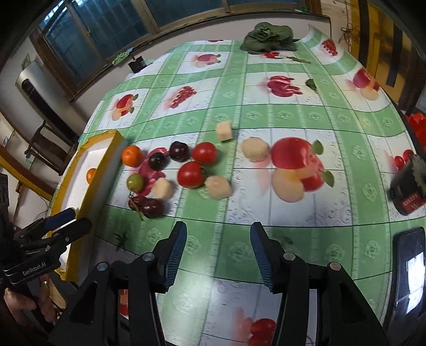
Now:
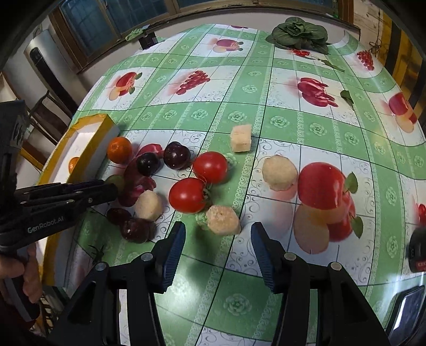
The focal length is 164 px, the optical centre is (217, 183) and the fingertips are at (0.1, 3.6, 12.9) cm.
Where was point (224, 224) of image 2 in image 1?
[219, 187]
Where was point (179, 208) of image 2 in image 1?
[185, 184]
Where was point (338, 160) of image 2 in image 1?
[303, 133]
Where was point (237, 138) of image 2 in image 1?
[220, 130]
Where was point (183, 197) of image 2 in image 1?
[187, 175]
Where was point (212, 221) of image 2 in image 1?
[210, 187]
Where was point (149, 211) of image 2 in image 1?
[163, 192]
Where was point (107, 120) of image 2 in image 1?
[117, 135]
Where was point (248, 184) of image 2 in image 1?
[234, 162]
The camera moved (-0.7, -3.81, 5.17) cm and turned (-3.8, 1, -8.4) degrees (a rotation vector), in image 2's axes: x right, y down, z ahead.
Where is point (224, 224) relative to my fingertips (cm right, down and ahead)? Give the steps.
Same point in image 1: (219, 187)
Lens distortion: small
Corrected for the turn = (219, 187) rotated by (3.8, -1, 8.4) degrees = (216, 176)
Disparity in y = 176 − 224 = -48 px
Pixels from centre = 176 − 183 = -7 px
Depth = (focal length × move down − pixels from centre × move ahead) / disparity = (164 × (-3.81) − (-7) × 5.17) / (-48) = (-624.84 − (-36.19)) / (-48) = -588.65 / (-48) = 12.3 cm
Right of the camera = (x − centre x) × depth / focal length = (224 − 217) × 12.3 / 164 = 0.5 cm
Down from the camera = (y − centre y) × depth / focal length = (224 − 183) × 12.3 / 164 = 3.1 cm
Offset = (right, down, depth) − fingertips = (0.5, 3.1, 12.3) − (0.1, 3.6, 12.9) = (0.4, -0.5, -0.6) cm
Between the fingers? yes
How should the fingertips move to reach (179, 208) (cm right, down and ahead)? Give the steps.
Same point in image 1: (185, 184)
Lens distortion: small
Corrected for the turn = (185, 184) rotated by (3.8, -1, 8.4) degrees = (183, 168)
Disparity in y = 168 − 208 = -40 px
Pixels from centre = 168 − 183 = -15 px
Depth = (focal length × move down − pixels from centre × move ahead) / disparity = (164 × (-3.81) − (-15) × 5.17) / (-40) = (-624.84 − (-77.55)) / (-40) = -547.29 / (-40) = 13.7 cm
Right of the camera = (x − centre x) × depth / focal length = (179 − 217) × 13.7 / 164 = -3.2 cm
Down from the camera = (y − centre y) × depth / focal length = (208 − 183) × 13.7 / 164 = 2.1 cm
Offset = (right, down, depth) − fingertips = (-3.2, 2.1, 13.7) − (0.1, 3.6, 12.9) = (-3.3, -1.5, 0.8) cm
Between the fingers? maybe
